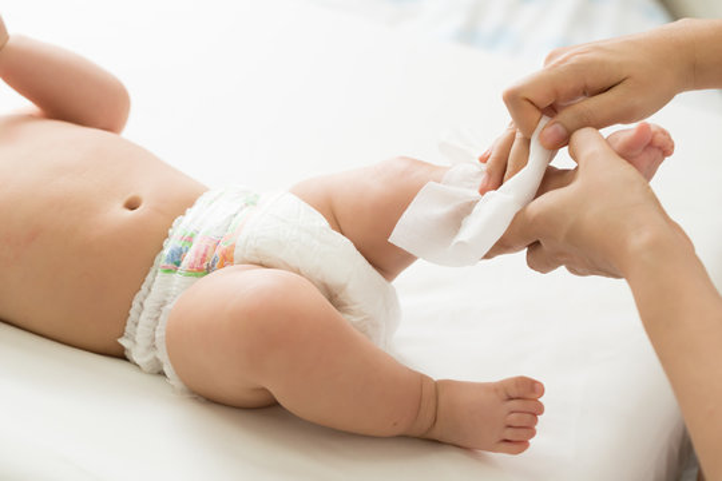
[request] So how far away from us is the white tissue in this picture?
[reply] Around 902 millimeters.
[request] Need depth of pixel (375,206) from the camera.
[reply] Its depth is about 947 millimeters.
[request] I want to know how far the white diaper is from the camera.
[reply] 928 millimeters, roughly.
[request] distance camera pixel (70,336)
[reply] Roughly 956 millimeters from the viewpoint.
[request] How much farther into the scene does pixel (424,340) lie than pixel (709,297)?
[reply] Around 275 millimeters deeper.
[request] Give an estimate of the distance between the white diaper @ (264,246) and the white tissue @ (464,209).
[reply] I get 153 millimeters.
